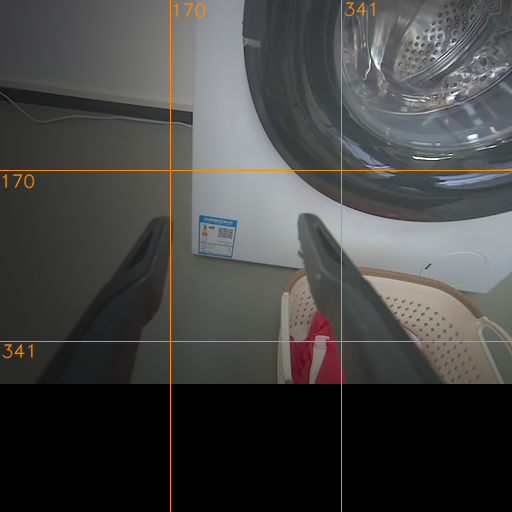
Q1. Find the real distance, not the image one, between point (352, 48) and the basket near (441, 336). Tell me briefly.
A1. About 49 cm.

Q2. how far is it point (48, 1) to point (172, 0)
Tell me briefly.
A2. About 46 cm, straight-line.

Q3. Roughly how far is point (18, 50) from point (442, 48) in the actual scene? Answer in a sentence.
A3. I'd say 147 cm.

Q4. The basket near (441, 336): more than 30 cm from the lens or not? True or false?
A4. True.

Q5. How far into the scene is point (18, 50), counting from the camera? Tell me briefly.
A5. 120 cm or so.

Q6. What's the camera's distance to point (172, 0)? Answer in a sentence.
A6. I'd estimate 106 cm.

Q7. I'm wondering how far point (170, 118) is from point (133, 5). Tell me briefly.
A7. Approximately 41 cm.

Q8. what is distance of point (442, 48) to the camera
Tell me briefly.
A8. About 41 cm.

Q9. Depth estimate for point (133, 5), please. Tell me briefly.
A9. About 108 cm.

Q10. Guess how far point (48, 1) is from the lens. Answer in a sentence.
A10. Its depth is about 108 cm.

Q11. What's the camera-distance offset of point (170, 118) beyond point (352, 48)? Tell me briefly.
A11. About 89 cm further away.

